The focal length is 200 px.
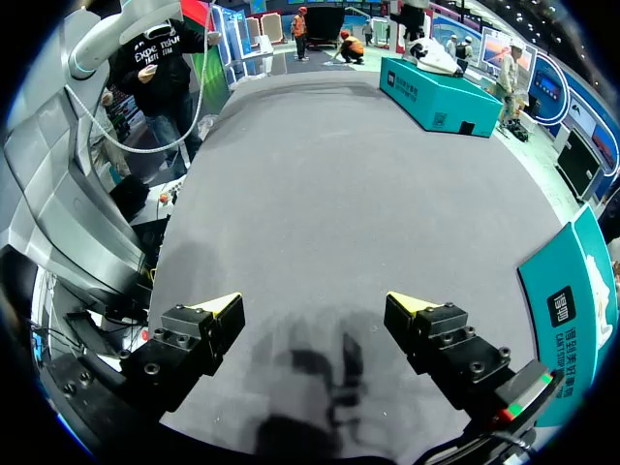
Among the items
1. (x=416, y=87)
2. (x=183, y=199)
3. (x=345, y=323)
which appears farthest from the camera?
(x=416, y=87)

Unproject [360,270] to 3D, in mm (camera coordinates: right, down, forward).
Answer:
(59, 61, 253)

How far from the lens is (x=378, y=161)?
0.377 meters

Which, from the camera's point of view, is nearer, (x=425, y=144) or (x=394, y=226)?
(x=394, y=226)

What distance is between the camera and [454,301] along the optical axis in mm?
213

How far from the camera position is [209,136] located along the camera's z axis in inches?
19.49

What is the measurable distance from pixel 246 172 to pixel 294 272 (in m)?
0.228

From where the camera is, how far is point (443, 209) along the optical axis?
0.988 ft

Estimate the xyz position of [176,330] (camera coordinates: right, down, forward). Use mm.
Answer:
(-57, 44, 62)

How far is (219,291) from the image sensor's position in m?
0.244

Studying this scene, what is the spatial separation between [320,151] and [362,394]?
414mm

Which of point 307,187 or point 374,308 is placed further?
point 307,187

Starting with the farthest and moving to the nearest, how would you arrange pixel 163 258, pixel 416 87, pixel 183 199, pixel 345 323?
pixel 416 87 → pixel 183 199 → pixel 163 258 → pixel 345 323

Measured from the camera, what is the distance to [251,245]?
0.931 ft

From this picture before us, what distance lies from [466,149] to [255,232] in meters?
0.543

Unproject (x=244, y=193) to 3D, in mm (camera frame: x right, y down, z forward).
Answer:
(-123, -53, 345)

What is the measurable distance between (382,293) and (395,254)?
5.9 centimetres

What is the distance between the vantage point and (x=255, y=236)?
0.292 m

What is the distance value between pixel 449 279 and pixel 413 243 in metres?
0.077

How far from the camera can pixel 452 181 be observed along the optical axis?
34.0 cm

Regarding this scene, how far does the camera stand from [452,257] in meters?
0.251

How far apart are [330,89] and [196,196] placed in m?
0.604

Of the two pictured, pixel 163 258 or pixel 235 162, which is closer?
pixel 163 258
